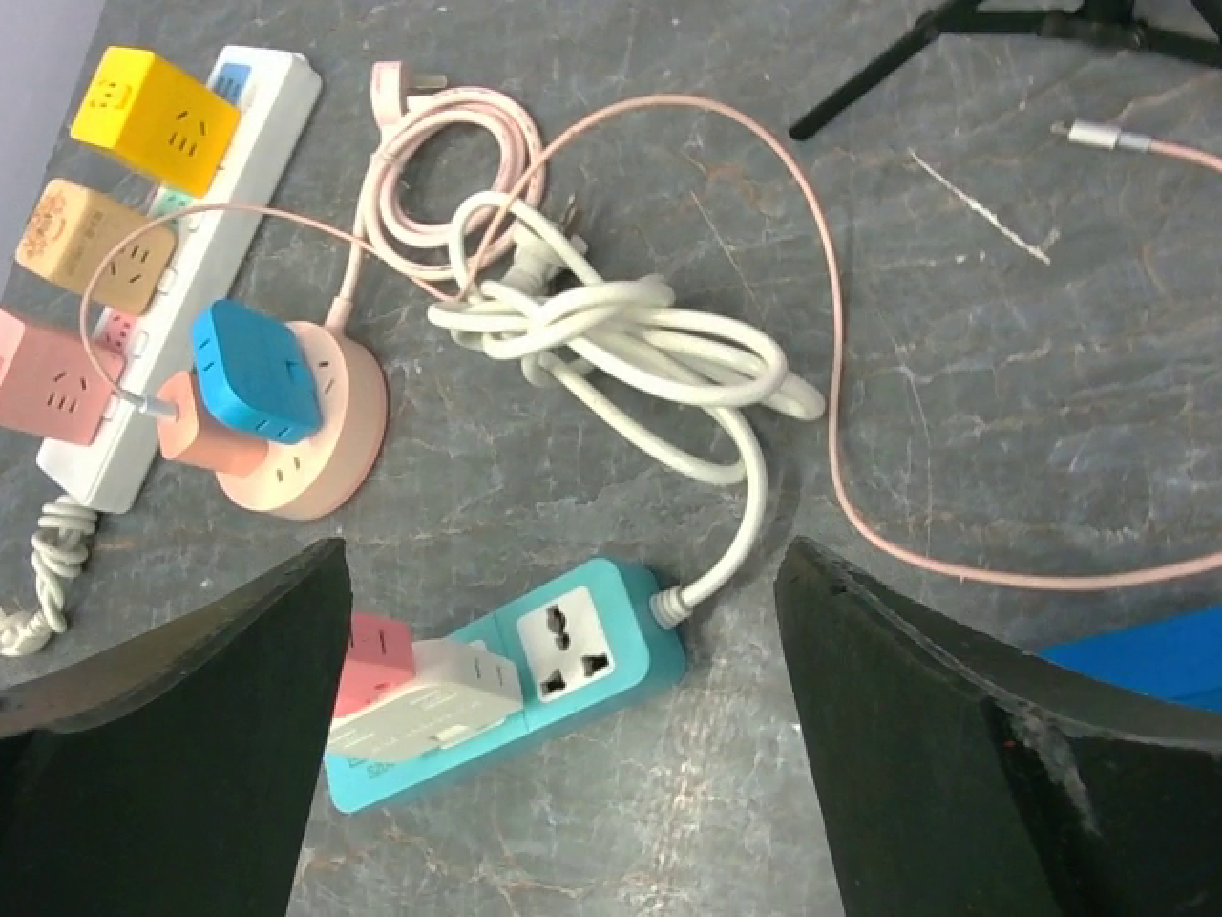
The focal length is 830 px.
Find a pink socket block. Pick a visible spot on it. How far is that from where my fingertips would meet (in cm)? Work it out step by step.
Where the fingertips would meet: at (561, 554), depth ≈ 15.0 cm
Pink socket block: at (25, 386), depth ≈ 46.1 cm
Ahead = object depth − fingertip depth = 46.1 − 15.0 = 31.1 cm
Right of the fingertips ≈ -30.5 cm
Down from the fingertips ≈ -5.9 cm
Straight-line distance = √(ahead² + right² + down²) = √(31.1² + (-30.5)² + (-5.9)²) = 44.0 cm
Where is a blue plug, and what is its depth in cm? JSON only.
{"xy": [256, 386], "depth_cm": 36.5}
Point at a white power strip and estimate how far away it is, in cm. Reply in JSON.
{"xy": [268, 81], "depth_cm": 49.4}
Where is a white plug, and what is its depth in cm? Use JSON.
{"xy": [459, 696], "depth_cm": 27.5}
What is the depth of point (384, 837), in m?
0.36
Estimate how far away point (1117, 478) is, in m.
0.25
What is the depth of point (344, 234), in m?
0.43
